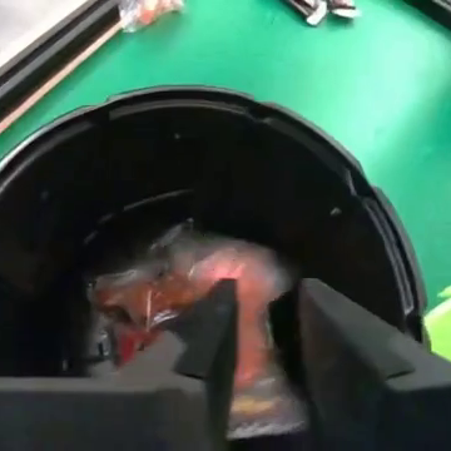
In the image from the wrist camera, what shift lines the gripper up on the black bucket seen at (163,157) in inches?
Left 1.9 inches / up 0.7 inches.

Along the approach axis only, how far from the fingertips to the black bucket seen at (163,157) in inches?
~4.4 inches.

